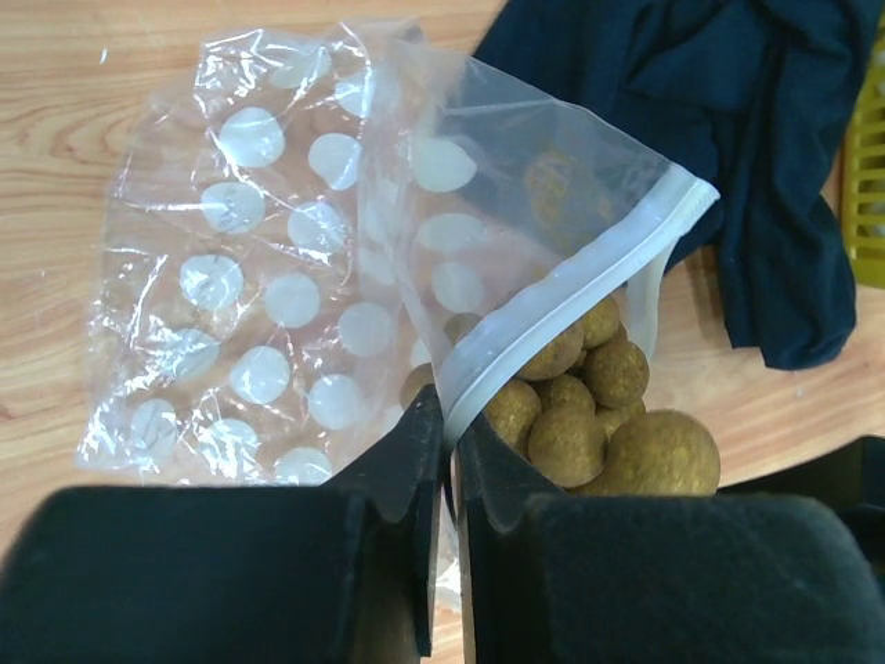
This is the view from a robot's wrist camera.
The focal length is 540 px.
Is the yellow plastic lattice basket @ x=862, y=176 beyond where the jaws end up after a 550 mm advance along their pointing direction? Answer: no
right of the claw: the yellow plastic lattice basket? Answer: yes
